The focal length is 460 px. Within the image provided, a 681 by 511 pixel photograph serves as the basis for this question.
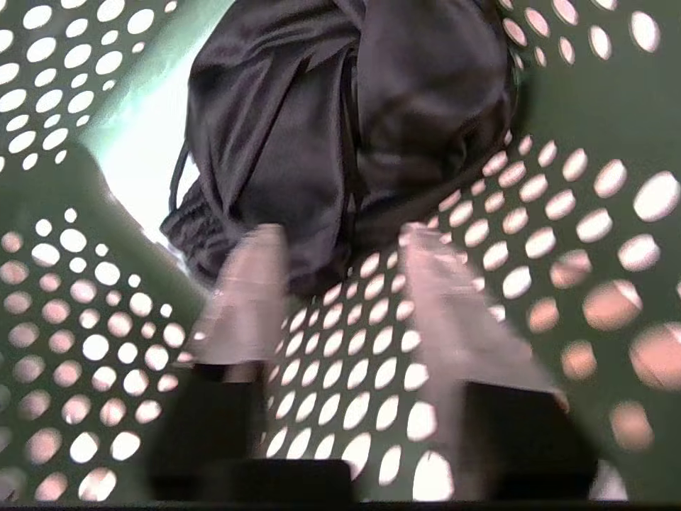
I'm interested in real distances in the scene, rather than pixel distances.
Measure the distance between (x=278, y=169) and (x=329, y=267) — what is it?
0.262 feet

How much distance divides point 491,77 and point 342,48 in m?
0.100

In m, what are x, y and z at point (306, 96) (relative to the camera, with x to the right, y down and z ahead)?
(-0.024, -0.111, 0.319)

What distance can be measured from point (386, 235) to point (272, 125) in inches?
4.42

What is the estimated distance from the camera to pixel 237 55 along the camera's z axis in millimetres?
325

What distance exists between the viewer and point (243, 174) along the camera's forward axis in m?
0.325

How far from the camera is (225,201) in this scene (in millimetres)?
333

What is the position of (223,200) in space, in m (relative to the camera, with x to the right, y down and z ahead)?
(-0.088, -0.041, 0.336)

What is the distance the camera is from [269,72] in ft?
1.042

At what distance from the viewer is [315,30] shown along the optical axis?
317 mm

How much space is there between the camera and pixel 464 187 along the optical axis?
0.314 metres

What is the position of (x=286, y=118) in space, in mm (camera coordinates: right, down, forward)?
(-39, -96, 322)

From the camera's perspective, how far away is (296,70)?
31.5 cm

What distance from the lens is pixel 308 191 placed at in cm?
32.9

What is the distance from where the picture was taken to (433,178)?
1.060 ft
